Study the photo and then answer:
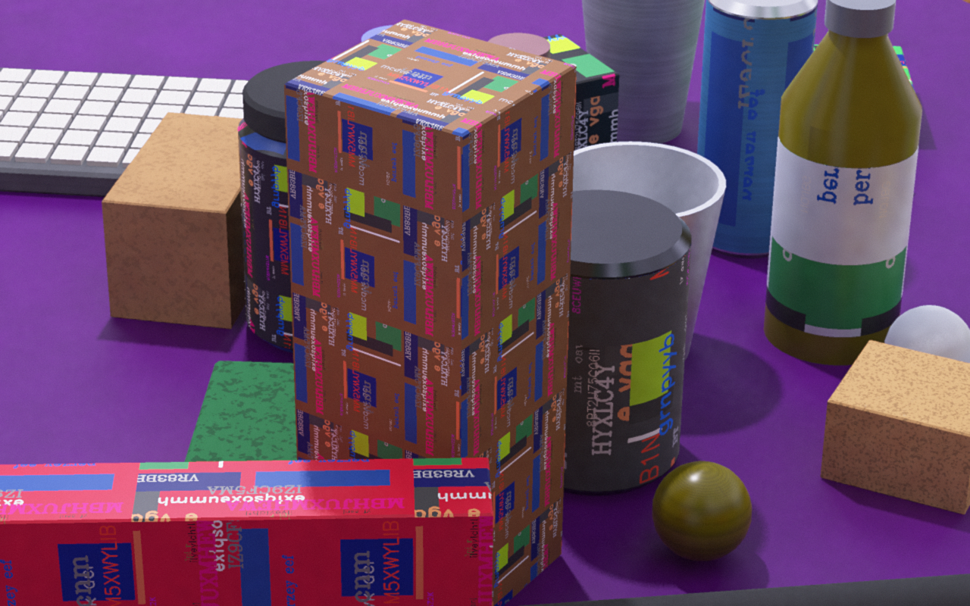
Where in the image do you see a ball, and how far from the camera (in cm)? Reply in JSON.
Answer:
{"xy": [702, 510], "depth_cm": 92.3}

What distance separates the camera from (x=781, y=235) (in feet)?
3.51

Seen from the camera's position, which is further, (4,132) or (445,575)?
(4,132)

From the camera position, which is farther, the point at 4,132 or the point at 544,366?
the point at 4,132

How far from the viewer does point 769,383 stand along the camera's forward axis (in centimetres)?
106.8

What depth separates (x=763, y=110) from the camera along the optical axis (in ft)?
3.71

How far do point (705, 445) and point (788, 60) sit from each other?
0.681 ft

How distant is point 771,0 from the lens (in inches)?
43.93

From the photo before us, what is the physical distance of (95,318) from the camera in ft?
3.66

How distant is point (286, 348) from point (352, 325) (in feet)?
0.75

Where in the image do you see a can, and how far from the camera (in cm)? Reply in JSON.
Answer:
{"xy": [749, 107], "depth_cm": 113.0}

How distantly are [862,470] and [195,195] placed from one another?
33.1cm

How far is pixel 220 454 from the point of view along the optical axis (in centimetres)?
94.1

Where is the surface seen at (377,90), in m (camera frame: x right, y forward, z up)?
(-0.037, 0.824, 0.074)

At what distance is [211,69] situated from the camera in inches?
54.07

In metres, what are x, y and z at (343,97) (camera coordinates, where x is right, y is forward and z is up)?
(-0.049, 0.818, 0.071)

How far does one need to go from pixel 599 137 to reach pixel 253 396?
294 mm

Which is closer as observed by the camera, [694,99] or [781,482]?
[781,482]

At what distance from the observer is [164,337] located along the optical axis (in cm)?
110.0
